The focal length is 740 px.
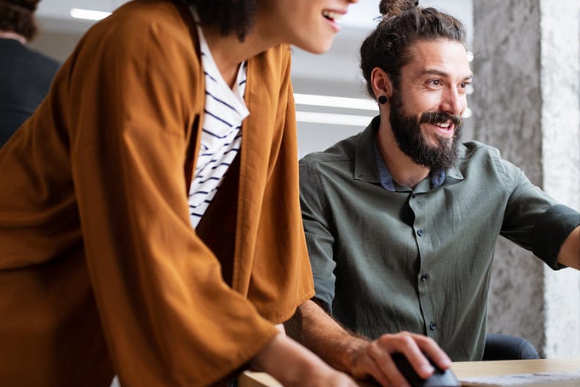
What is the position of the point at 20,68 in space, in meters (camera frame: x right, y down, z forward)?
(-0.96, -0.44, 2.63)

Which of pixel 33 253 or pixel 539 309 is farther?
pixel 539 309

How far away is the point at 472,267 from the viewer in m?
1.56

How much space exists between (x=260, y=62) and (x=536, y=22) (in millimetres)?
1689

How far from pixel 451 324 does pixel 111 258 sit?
86cm

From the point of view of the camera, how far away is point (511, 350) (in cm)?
154

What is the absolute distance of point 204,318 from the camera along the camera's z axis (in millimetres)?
830

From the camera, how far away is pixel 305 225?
1521 millimetres

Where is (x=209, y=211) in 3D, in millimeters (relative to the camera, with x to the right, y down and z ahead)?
(-132, 30, 1227)

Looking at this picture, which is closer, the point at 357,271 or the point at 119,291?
the point at 119,291

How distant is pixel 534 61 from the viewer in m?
2.58

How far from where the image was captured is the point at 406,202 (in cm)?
158

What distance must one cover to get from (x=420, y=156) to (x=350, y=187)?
0.55ft

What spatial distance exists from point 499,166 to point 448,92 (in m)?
0.20

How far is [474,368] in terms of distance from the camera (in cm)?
106

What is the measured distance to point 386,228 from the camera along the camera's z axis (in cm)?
154

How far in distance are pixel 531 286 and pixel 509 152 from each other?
0.49m

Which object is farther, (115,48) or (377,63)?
(377,63)

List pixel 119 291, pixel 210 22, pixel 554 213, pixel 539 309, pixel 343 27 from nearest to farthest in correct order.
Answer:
pixel 119 291, pixel 210 22, pixel 554 213, pixel 539 309, pixel 343 27

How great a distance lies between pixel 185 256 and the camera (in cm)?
87

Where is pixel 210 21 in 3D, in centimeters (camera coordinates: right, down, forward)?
(-11, -25, 107)

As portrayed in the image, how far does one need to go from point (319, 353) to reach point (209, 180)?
0.31 metres

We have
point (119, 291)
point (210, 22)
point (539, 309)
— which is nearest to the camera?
point (119, 291)
